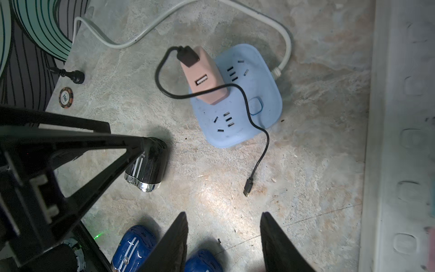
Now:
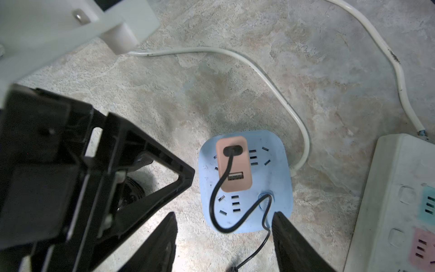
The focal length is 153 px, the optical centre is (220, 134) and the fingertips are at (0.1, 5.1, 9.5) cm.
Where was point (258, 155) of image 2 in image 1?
[236, 70]
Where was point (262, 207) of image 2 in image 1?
[251, 113]
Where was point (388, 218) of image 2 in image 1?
[397, 68]
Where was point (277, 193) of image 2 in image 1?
[263, 95]
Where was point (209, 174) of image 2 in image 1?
[201, 104]
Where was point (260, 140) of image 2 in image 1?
[234, 56]
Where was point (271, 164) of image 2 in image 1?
[249, 72]
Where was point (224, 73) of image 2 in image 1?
[195, 20]
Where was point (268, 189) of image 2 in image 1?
[253, 96]
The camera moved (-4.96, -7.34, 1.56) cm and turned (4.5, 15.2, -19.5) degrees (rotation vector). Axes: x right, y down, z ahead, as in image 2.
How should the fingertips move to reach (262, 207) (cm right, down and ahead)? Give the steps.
Match in image 1: (251, 113)
Lens distortion: small, but non-square pixels can throw off triangulation
Depth ≈ 15.5 cm
Right of the camera ≈ 4.2 cm
Down from the camera ≈ 6.9 cm
From the fingertips = (right, down, depth) - fingertips = (4.2, 6.9, 15.5) - (0.1, 5.1, 9.5) = (4.1, 1.8, 6.0) cm
Would the fingertips close on that exact spot? no
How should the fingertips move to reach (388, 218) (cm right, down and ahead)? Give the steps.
Match in image 1: (397, 68)
Lens distortion: small, but non-square pixels can throw off triangulation
Depth ≈ 15.7 cm
Right of the camera ≈ 17.2 cm
Down from the camera ≈ 8.1 cm
From the fingertips = (right, down, depth) - fingertips = (17.2, 8.1, 15.7) - (0.1, 5.1, 9.5) = (17.1, 3.0, 6.2) cm
Would the fingertips close on that exact spot? no
